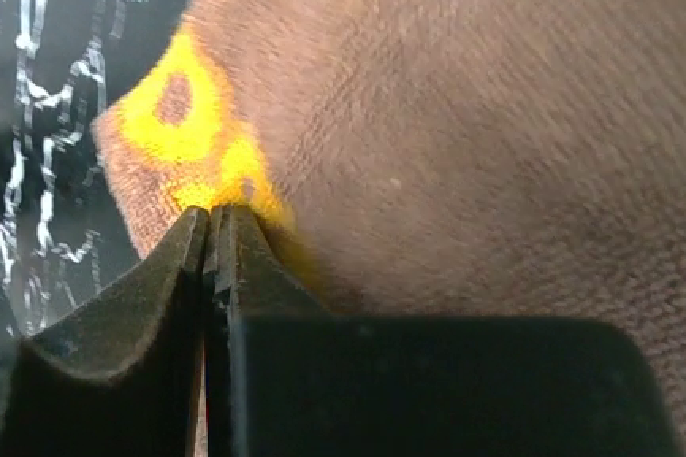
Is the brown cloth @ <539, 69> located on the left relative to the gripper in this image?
No.
